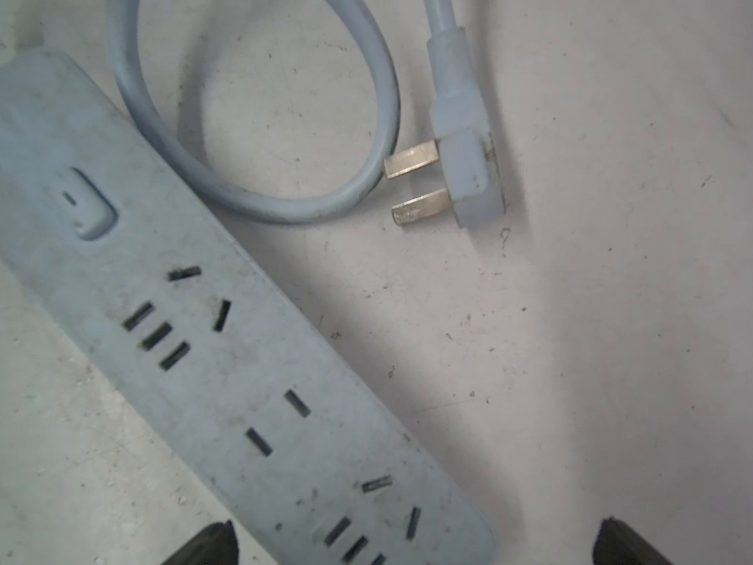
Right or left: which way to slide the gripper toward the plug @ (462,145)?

Right

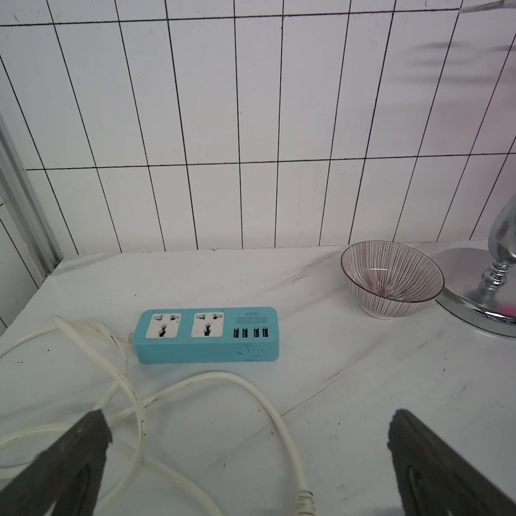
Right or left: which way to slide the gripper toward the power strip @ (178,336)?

Left

